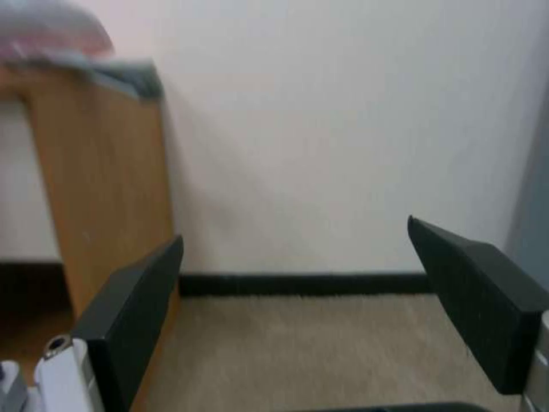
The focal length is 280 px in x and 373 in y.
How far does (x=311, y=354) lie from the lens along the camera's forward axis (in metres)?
0.619

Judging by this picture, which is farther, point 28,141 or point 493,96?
point 493,96

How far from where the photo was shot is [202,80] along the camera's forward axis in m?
0.599

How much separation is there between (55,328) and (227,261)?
1.207 feet

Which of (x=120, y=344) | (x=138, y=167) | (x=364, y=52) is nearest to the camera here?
(x=120, y=344)

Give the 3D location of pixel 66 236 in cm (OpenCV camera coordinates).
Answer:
(-25.9, 2.7, 34.1)

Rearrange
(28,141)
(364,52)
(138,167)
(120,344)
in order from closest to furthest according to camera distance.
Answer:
(120,344) < (28,141) < (138,167) < (364,52)

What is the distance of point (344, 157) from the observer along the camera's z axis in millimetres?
649

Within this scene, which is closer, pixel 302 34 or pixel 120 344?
pixel 120 344

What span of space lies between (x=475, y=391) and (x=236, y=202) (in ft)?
1.906

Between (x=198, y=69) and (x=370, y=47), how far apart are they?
36.5 centimetres

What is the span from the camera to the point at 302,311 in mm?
713

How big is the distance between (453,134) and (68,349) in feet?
2.444

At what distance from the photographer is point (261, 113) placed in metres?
0.620

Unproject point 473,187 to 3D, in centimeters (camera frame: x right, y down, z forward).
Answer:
(47.9, -3.5, 67.2)

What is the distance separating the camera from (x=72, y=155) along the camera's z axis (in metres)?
0.346

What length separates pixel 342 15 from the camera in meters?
0.566

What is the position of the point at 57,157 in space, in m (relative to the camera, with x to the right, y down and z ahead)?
(-0.255, -0.043, 0.321)

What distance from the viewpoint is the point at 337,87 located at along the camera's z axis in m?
0.605

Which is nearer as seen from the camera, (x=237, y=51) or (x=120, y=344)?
(x=120, y=344)

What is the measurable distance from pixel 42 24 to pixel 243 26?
344mm

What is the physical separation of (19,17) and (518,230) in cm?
97.8

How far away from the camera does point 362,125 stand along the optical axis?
0.629 m
